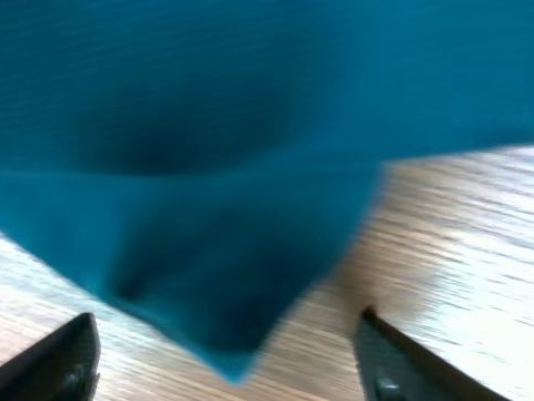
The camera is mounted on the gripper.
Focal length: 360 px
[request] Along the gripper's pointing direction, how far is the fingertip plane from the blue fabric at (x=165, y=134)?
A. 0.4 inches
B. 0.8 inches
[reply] B
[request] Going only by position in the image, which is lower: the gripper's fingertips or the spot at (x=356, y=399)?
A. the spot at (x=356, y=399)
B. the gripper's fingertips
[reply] A
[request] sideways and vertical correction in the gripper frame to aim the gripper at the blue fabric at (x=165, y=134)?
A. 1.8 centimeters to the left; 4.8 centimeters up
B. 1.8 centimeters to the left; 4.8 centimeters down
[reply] A
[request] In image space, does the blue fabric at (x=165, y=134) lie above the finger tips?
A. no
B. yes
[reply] B
